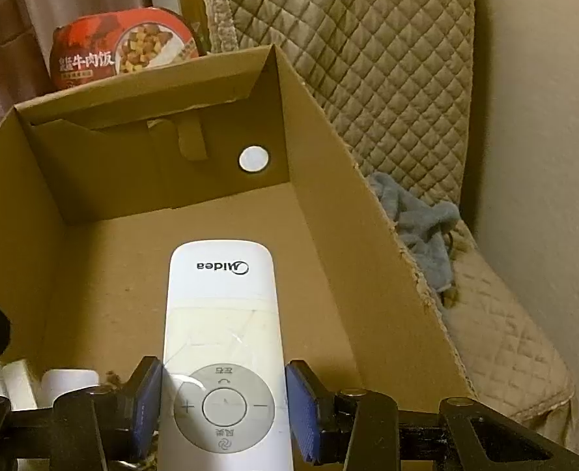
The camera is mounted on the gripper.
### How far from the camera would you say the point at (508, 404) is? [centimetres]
About 58.3 cm

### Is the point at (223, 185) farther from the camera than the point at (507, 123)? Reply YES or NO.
NO

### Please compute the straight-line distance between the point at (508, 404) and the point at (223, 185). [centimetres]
About 47.3 cm

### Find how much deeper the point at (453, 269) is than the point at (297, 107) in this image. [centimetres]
About 45.6 cm

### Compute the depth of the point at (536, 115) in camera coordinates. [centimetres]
About 70.3 cm

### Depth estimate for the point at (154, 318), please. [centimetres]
About 32.7 cm

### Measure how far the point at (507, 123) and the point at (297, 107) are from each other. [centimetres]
About 61.0 cm

